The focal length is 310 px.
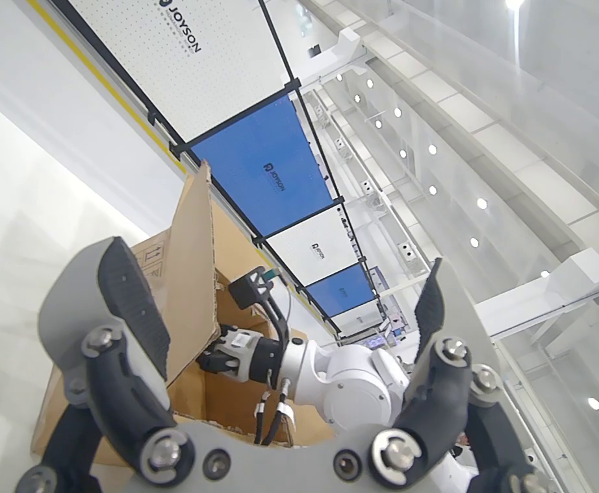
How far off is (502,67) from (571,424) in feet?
20.942

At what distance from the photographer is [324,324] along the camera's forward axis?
17.501 ft

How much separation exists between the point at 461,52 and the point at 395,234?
3.633 metres

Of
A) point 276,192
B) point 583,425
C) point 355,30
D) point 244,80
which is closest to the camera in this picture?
point 244,80

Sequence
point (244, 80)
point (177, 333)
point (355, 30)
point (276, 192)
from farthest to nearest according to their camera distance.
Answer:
point (355, 30) > point (276, 192) > point (244, 80) > point (177, 333)

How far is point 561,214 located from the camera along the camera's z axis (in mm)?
4550

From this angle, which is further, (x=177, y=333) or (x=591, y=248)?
(x=591, y=248)

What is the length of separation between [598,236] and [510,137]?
6.501ft

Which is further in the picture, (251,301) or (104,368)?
(251,301)

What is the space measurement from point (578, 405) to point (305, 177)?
6741 millimetres

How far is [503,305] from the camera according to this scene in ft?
17.613

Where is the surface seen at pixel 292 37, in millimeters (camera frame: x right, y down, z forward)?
(-158, -4875, 7084)

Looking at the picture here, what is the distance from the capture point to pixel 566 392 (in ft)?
19.058

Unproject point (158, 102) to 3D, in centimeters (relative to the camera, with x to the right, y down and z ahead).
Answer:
(-102.8, -105.8, 218.4)

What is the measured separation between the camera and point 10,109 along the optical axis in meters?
1.133

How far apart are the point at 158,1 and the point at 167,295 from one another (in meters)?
2.227

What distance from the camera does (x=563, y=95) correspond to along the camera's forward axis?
4.043 meters

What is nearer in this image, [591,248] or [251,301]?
[251,301]

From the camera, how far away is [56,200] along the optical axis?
437mm

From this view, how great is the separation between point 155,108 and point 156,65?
0.976ft

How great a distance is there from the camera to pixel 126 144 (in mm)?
1865

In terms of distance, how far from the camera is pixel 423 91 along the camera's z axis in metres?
5.881

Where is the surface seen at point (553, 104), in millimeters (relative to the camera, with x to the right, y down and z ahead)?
(3515, -1970, 4261)
